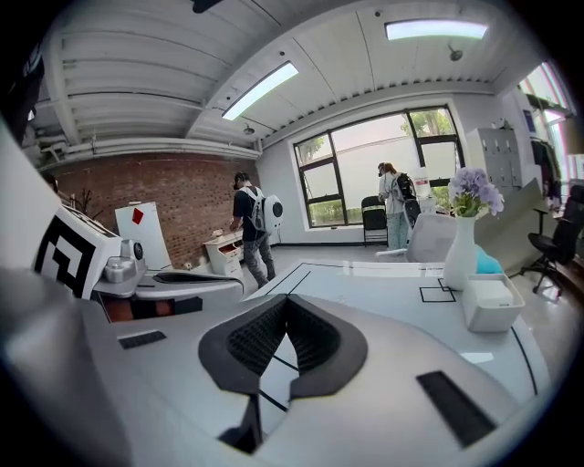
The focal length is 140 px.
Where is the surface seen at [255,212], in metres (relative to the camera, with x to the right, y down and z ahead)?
(-0.343, -0.156, 1.419)

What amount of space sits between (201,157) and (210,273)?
235.1 centimetres

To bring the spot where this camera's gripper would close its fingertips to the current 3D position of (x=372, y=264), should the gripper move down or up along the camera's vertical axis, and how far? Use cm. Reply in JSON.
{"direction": "down", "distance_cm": 10.0}

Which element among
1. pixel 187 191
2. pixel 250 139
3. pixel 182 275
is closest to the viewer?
pixel 182 275

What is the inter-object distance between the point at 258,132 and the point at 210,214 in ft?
7.107

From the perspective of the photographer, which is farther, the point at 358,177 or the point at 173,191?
the point at 358,177

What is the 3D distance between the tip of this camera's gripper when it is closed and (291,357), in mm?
252

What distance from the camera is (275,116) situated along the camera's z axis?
2.320 m

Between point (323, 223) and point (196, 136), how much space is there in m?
3.424

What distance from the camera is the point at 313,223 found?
3490mm

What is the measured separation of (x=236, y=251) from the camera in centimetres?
219.1

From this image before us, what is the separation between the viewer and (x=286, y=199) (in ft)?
11.236

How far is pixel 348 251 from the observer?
102.39 inches

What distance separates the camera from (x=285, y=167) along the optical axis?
10.571 ft

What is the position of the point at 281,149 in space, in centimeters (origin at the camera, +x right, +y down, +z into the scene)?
(-18.0, -193.5, 313.6)

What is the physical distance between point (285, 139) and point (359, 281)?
3466 millimetres

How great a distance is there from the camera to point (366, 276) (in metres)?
0.450

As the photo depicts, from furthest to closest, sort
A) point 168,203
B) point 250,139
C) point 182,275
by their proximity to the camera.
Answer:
point 250,139
point 168,203
point 182,275

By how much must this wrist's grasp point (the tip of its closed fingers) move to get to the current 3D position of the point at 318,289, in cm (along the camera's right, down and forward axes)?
(10.7, 16.0, 34.2)

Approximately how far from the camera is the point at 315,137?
285.2 centimetres

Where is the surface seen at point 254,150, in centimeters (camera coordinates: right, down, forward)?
(-83.6, -185.8, 304.6)

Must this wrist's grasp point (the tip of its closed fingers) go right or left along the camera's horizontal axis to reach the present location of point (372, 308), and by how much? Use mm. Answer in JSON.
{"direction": "right", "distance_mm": 230}

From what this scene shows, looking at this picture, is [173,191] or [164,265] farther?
[173,191]

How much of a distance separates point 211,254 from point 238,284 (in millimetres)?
2556

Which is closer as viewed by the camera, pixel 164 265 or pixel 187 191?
pixel 164 265

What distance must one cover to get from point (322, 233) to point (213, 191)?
2548mm

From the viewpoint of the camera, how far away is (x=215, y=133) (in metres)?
2.352
